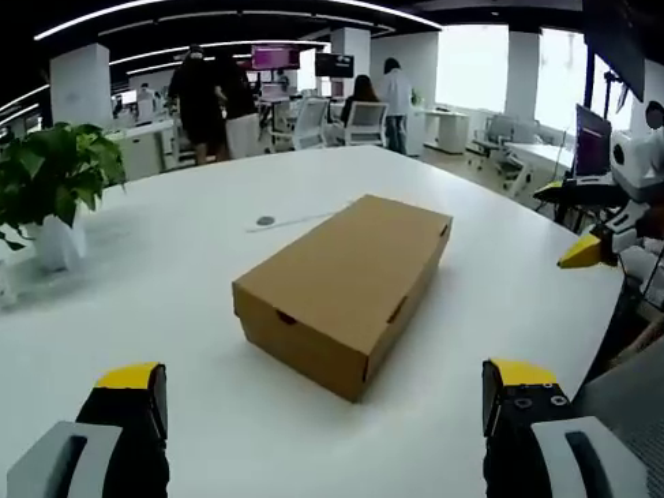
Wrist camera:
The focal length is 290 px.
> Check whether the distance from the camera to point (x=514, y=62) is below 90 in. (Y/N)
N
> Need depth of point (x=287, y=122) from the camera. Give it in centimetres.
401.3 cm
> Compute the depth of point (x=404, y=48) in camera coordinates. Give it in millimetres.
5274 mm
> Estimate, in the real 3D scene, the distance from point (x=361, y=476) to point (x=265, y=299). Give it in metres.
0.189 m
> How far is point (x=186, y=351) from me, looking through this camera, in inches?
12.0 in
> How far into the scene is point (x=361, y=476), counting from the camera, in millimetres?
194 mm
